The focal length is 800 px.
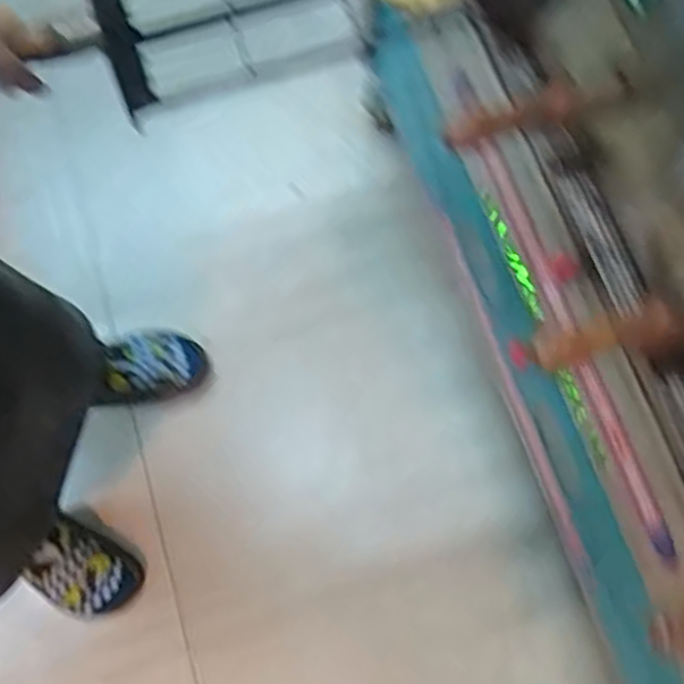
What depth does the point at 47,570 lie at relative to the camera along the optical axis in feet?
3.818

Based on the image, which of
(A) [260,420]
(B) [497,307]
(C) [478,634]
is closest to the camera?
(B) [497,307]

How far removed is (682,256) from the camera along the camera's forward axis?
641mm

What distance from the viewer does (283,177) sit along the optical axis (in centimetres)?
145.6

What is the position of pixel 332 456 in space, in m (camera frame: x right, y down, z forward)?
(-0.016, 0.189, 1.336)

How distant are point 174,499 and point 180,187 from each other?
567mm

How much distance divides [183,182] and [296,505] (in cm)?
62.6

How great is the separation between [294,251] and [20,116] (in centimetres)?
55.0

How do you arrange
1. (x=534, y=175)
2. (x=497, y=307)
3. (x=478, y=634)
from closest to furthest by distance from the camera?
(x=534, y=175) < (x=497, y=307) < (x=478, y=634)

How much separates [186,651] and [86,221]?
0.745 m

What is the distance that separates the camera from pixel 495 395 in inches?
50.04

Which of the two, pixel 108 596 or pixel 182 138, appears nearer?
pixel 108 596

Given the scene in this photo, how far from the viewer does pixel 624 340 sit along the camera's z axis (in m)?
0.697

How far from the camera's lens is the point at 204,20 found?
2.490ft

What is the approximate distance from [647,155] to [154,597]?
3.154 feet

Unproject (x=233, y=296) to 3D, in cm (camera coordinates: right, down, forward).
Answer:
(-19.7, -8.2, 143.1)

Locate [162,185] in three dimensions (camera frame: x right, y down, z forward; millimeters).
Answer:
(-335, -293, 1464)

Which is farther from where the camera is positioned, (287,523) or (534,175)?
(287,523)

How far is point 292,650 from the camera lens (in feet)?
4.003

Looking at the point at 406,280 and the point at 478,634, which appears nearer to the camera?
the point at 478,634

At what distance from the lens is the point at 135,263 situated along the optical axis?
56.06 inches

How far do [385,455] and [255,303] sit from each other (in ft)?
1.166

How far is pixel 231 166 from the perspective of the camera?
146.6 cm
